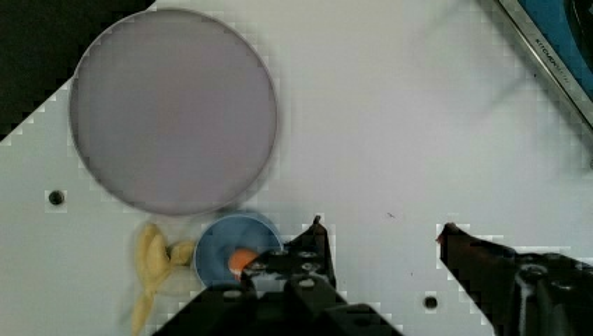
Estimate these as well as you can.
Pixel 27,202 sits 56 cm from the camera.
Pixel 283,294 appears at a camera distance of 11 cm.
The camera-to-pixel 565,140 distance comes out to 54 cm.
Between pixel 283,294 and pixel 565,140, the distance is 54 cm.
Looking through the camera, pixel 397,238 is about 54 cm away.
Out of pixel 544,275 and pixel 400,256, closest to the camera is pixel 544,275.
